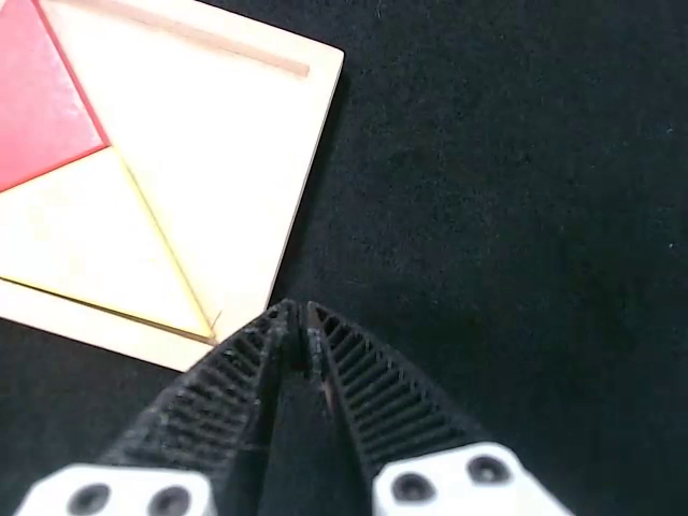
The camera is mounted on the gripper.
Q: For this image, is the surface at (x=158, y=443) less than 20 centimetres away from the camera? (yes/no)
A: Yes.
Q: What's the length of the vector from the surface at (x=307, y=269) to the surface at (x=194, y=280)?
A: Approx. 3.8 centimetres.
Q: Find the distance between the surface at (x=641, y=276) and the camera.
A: Approx. 18.0 centimetres.
